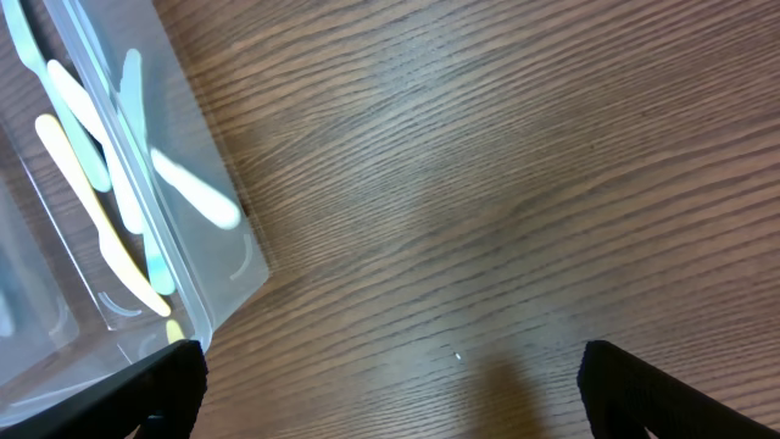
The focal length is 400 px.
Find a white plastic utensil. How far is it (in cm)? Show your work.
Pixel: (120, 262)
Endpoints: (38, 118), (153, 310)
Apparent size = √((153 − 38)² + (310 − 118)²) = 224 px
Actual size ≈ 16.8 cm
Depth = focal length × actual size / apparent size = 400 × 16.8 / 224 = 30.0 cm
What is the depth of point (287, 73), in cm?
26.5
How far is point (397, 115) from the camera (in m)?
0.257
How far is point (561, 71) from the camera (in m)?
0.236
